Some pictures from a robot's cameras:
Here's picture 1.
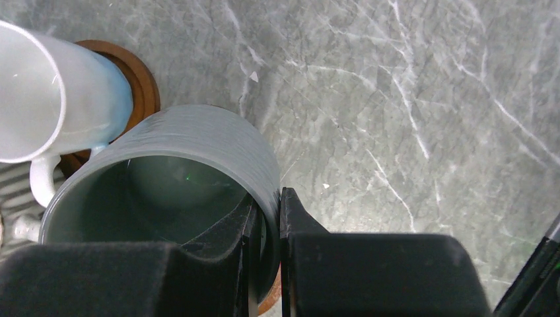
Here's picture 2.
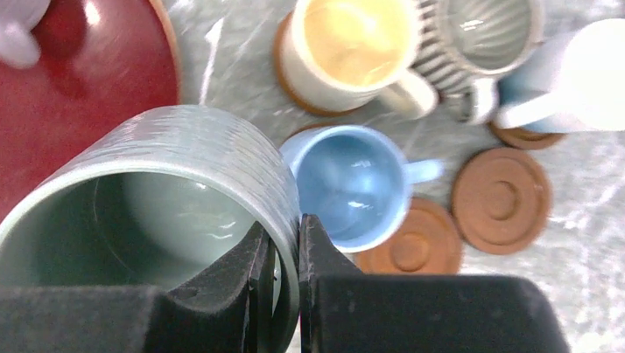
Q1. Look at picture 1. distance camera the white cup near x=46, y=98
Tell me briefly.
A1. Estimated at 23.5 centimeters.

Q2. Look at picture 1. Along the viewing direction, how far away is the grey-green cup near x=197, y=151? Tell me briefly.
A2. Around 10.9 centimeters.

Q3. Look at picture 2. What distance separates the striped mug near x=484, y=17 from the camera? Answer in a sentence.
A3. The depth is 31.8 centimeters.

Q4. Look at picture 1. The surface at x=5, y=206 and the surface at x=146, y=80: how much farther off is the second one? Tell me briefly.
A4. by 5.3 centimeters

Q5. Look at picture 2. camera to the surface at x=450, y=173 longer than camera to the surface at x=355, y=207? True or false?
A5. True.

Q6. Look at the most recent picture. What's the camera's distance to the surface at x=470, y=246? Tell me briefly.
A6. Close to 39.6 centimeters.

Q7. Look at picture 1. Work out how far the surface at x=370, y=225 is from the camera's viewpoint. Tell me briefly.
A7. 28.0 centimeters or so.

